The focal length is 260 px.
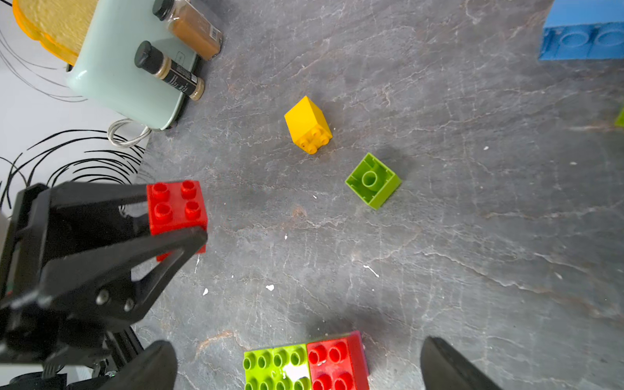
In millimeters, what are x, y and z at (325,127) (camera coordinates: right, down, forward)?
(13, -65, 273)

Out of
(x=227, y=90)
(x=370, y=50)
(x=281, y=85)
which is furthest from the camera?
(x=227, y=90)

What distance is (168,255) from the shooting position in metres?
0.16

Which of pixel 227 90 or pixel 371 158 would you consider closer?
pixel 371 158

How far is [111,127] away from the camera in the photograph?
1.841 ft

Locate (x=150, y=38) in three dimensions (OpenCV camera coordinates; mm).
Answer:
(-266, -239, 421)

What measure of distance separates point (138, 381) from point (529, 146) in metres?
0.24

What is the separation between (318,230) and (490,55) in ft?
0.65

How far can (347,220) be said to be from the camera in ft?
0.82

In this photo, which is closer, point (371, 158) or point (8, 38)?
point (371, 158)

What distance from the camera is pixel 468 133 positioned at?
0.21 m

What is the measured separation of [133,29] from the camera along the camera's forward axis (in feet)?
1.32

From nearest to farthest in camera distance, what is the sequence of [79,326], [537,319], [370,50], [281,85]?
[79,326]
[537,319]
[370,50]
[281,85]

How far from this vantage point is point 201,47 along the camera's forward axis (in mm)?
460

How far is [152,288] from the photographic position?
0.16 m

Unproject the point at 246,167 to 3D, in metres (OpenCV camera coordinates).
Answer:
(-0.091, -0.035, 0.354)

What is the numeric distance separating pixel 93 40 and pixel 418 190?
0.49 meters

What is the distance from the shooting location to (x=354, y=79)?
0.29m

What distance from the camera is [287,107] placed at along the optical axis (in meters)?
0.34

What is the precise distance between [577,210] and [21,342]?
0.31 metres

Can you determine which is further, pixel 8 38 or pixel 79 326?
pixel 8 38

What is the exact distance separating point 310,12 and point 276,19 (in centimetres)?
6.9

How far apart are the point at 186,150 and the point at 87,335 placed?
360 millimetres
